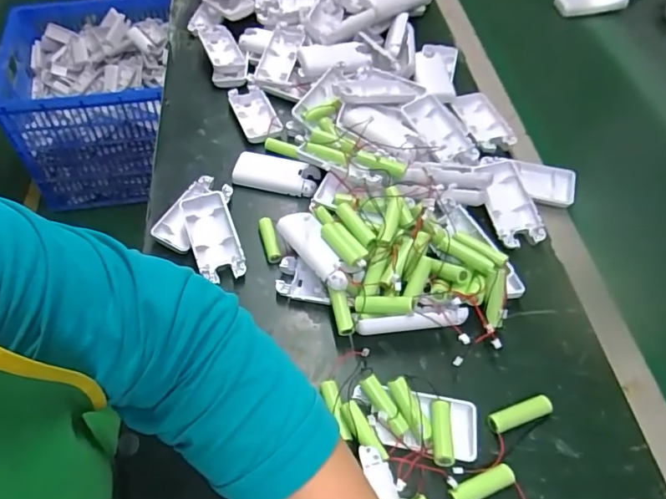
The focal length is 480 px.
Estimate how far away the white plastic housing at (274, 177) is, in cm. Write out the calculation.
Edge pixels: (233, 166), (317, 183)
Physical size ≈ 9.5 cm
Size in pixels = √((317 - 233)² + (183 - 166)²) = 86 px
Depth = focal length · physical size / size in pixels = 480 · 9.5 / 86 = 53.0 cm
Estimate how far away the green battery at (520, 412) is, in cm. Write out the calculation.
Edge pixels: (490, 426), (551, 401)
Physical size ≈ 5.2 cm
Size in pixels = √((551 - 490)² + (426 - 401)²) = 66 px
Depth = focal length · physical size / size in pixels = 480 · 5.2 / 66 = 37.8 cm
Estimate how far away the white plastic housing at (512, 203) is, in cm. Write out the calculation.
Edge pixels: (498, 160), (531, 244)
Physical size ≈ 9.3 cm
Size in pixels = √((531 - 498)² + (244 - 160)²) = 90 px
Depth = focal length · physical size / size in pixels = 480 · 9.3 / 90 = 49.6 cm
